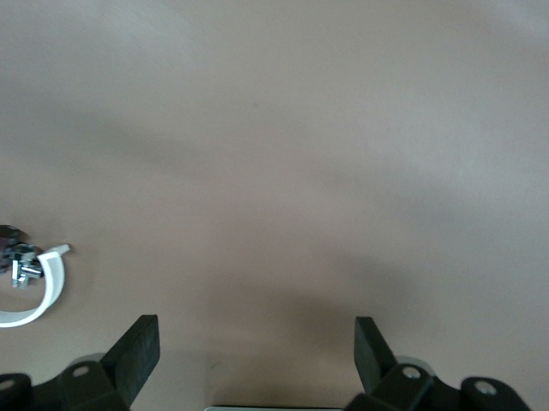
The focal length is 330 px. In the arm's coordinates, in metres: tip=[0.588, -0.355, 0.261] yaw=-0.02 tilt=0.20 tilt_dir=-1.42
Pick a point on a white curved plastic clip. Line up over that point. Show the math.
White curved plastic clip: pixel (50, 260)
Spot straight below the gripper: (261, 199)
Error right in the picture ≈ -0.272 m
Error up in the picture ≈ -0.071 m
Picture right, in the arm's axes = (cos(yaw), sin(yaw)) = (cos(-0.02), sin(-0.02)) = (1.000, -0.020)
Picture up, in the arm's axes = (-sin(yaw), cos(yaw)) = (0.020, 1.000)
Move = error right × picture right + error up × picture up = -0.272 × (1.000, -0.020) + (-0.071) × (0.020, 1.000) = (-0.273, -0.066) m
New position = tip + move = (0.588, -0.355) + (-0.273, -0.066) = (0.315, -0.421) m
Length of the move = √((-0.273)² + (-0.066)²) = 0.281 m
Lined up already (within 0.02 m)? 0.281 ≥ 0.02, so no
